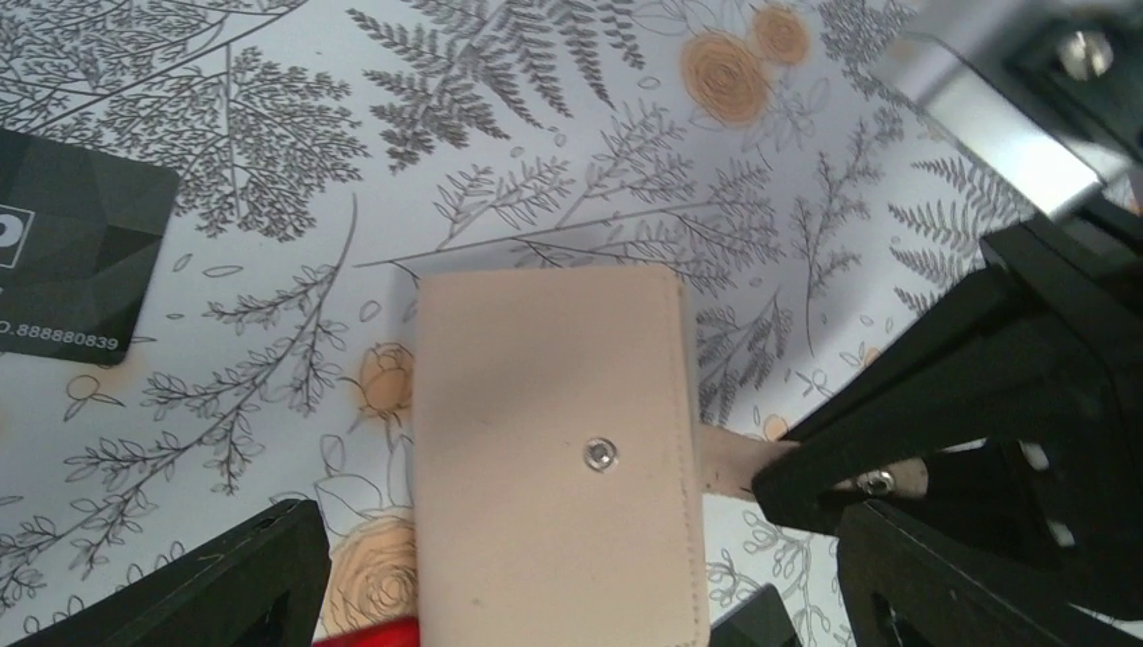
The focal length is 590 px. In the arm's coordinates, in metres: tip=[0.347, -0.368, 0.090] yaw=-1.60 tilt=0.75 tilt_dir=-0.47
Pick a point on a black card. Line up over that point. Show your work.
Black card: pixel (85, 201)
Spot straight below the gripper: (498, 504)
Error right in the image ≈ -0.106 m
Error up in the image ≈ 0.076 m
Image right, in the arm's axes = (cos(yaw), sin(yaw)) = (cos(-1.60), sin(-1.60)) = (-0.029, -1.000)
Image up, in the arm's axes = (-sin(yaw), cos(yaw)) = (1.000, -0.029)
Move = error right × image right + error up × image up = -0.106 × (-0.029, -1.000) + 0.076 × (1.000, -0.029) = (0.079, 0.104) m
Goal = tip + move = (0.347, -0.368) + (0.079, 0.104) = (0.426, -0.264) m
Length of the move = √(0.079² + 0.104²) = 0.131 m
Lined up to begin with (within 0.02 m)? 0.131 ≥ 0.02, so no
